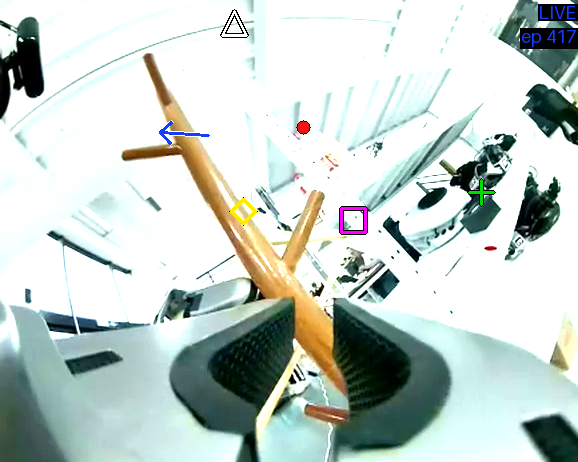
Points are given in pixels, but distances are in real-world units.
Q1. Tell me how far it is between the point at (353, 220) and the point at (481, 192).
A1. Just about 0.954 meters.

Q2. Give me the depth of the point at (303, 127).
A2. 0.819 meters from the camera.

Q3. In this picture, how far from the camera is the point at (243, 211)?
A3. 0.196 meters.

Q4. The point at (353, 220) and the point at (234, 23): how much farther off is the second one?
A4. Approximately 0.512 meters.

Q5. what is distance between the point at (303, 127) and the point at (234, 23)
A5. Around 1.047 meters, point to point.

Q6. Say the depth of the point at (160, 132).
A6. 1.322 meters from the camera.

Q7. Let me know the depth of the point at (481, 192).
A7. I'd say 0.772 meters.

